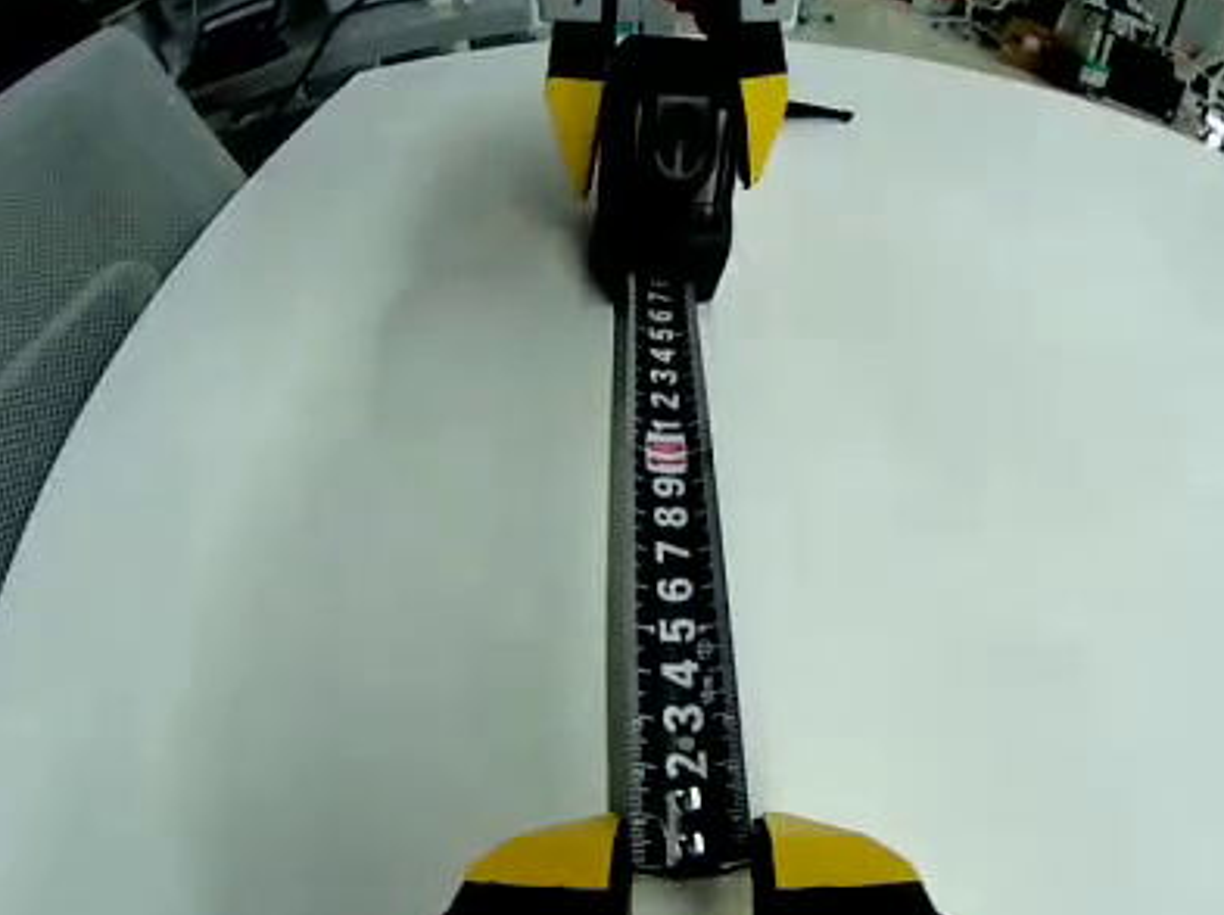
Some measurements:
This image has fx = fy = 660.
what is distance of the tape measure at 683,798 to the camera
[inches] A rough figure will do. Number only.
5

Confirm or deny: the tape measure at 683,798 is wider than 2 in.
no

